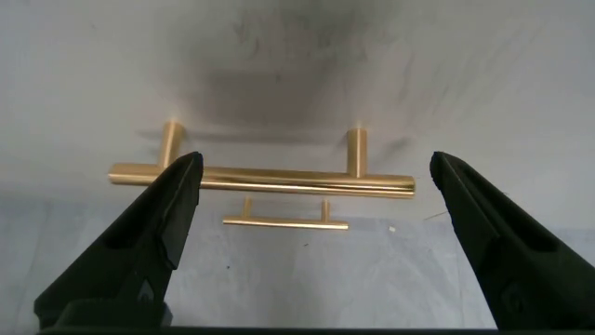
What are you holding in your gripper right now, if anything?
Nothing, the fingers are open.

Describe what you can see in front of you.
Two gold-coloured bar handles, each on a pair of short posts, stick out from pale grey-white surfaces. The larger one is near the middle of the view, with the smaller one just below it. My black gripper fingers are spread apart at the left and right.

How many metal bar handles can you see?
I can see two bar handles.

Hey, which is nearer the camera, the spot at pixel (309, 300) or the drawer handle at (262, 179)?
The drawer handle at (262, 179).

